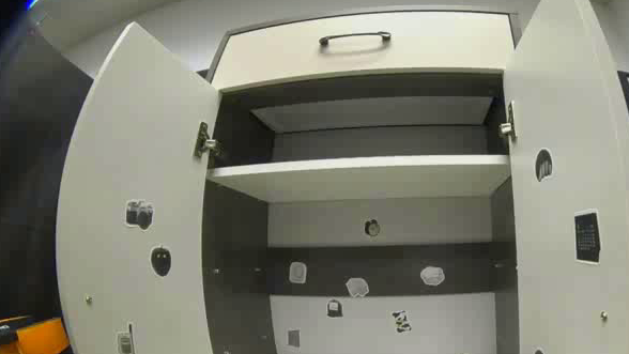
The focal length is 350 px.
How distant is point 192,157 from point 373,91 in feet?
1.238

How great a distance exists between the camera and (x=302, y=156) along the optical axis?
943 millimetres

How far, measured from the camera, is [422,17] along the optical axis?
2.018ft

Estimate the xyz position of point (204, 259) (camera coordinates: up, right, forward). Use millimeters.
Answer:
(-161, -219, 622)

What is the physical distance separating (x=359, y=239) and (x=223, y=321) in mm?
400

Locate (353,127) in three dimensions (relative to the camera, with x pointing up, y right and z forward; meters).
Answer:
(0.146, 0.097, 0.904)

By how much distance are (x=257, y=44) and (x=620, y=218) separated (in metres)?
0.735

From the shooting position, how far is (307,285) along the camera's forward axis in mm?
831

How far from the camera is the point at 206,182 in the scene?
673 mm

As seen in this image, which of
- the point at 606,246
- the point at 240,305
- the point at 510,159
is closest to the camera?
the point at 606,246

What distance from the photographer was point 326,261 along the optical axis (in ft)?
2.742

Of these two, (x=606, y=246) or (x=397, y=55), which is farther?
(x=397, y=55)

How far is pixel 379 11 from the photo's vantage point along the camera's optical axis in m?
0.651

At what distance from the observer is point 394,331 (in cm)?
75.0

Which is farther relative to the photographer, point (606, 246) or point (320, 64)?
point (320, 64)

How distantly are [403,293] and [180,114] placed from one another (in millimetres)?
665

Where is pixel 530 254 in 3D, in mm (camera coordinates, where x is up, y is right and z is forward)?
(-115, 283, 382)

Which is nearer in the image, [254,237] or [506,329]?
[506,329]

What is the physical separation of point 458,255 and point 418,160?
36.3cm

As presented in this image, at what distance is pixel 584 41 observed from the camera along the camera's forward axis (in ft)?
0.742

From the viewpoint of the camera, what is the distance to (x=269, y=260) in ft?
2.874

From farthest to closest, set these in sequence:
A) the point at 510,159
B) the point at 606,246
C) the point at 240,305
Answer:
the point at 240,305 > the point at 510,159 > the point at 606,246

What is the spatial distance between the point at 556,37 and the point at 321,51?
0.442m
